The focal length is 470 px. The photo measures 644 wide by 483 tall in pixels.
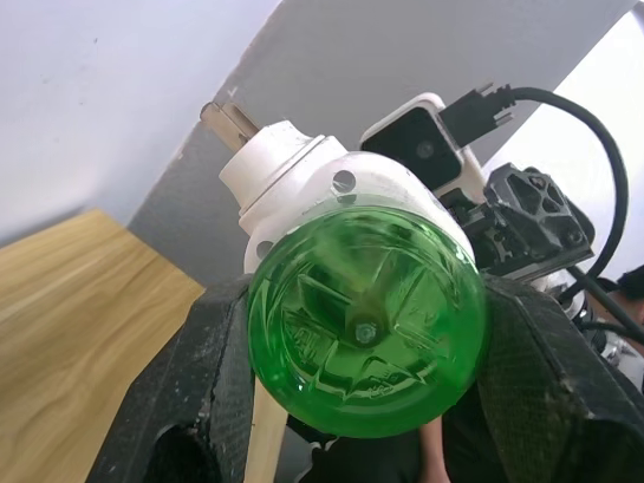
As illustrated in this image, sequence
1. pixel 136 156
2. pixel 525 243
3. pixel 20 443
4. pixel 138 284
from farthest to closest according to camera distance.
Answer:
pixel 136 156 > pixel 138 284 > pixel 20 443 > pixel 525 243

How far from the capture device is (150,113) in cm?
52.7

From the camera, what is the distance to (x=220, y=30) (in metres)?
0.536

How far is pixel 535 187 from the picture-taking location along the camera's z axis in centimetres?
19.2

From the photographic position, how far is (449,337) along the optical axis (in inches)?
3.38

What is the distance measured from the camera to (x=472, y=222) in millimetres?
187

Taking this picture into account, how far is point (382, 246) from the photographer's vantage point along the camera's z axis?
0.285 ft

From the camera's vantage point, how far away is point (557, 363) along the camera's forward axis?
6.3cm

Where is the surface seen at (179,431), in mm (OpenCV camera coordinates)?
(-18, 24, 58)

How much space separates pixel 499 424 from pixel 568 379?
2.3 centimetres

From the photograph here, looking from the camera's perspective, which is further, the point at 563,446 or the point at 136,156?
the point at 136,156

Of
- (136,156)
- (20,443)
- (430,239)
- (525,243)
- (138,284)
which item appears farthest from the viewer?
(136,156)

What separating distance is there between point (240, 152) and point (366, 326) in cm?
6.0

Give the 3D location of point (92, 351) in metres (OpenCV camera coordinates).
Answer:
(-0.174, 0.083, 0.349)

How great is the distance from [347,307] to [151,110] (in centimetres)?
50.3

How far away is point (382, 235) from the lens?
8.6 centimetres

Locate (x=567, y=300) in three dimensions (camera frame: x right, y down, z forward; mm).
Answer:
(126, 30, 238)

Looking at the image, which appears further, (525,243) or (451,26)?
(451,26)

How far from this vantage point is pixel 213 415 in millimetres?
61

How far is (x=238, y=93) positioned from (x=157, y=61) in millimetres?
214

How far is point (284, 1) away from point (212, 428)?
0.642m

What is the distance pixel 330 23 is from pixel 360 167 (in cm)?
56.6
